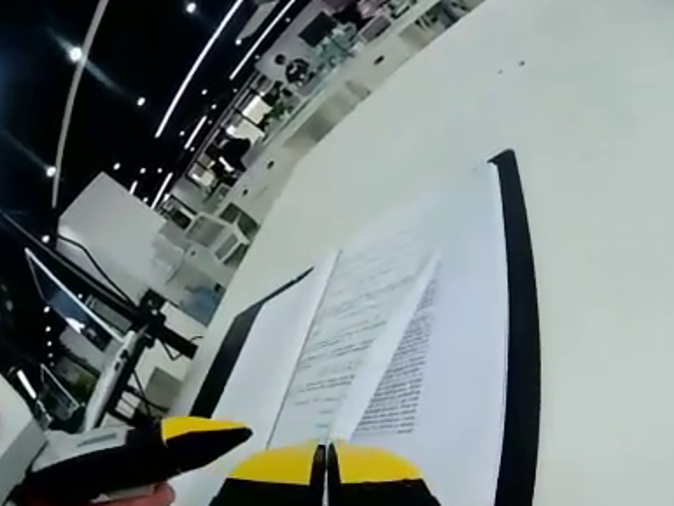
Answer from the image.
For this image, is the page at (408,331) less than 30 cm away from the camera?
[A] No
[B] Yes
=> [B]
From where this photo was taken, how far away is pixel (322,345)?
[A] 29 cm
[B] 52 cm
=> [A]
Pixel (424,216) vs pixel (149,274), which is nearer the lens?
[A] pixel (149,274)
[B] pixel (424,216)
=> [B]
What distance is pixel (457,249) from the camera at?
[A] 15 cm
[B] 24 cm
=> [B]
Depth comparison between pixel (130,340) and pixel (123,244): which is farther?
[A] pixel (123,244)
[B] pixel (130,340)
=> [A]
